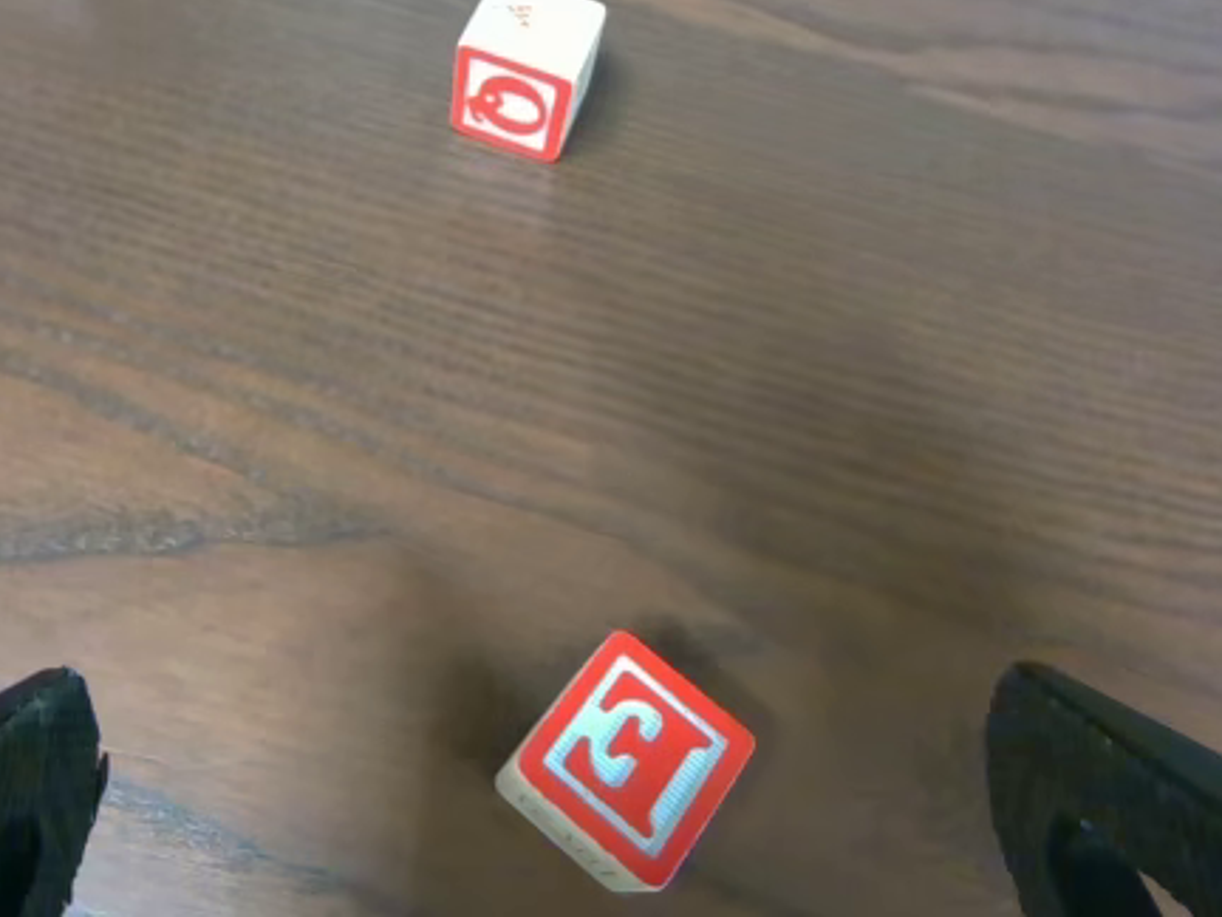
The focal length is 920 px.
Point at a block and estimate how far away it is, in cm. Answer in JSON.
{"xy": [635, 751], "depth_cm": 15.0}
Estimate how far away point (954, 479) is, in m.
0.21
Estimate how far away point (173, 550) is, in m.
0.18
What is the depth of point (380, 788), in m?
0.17
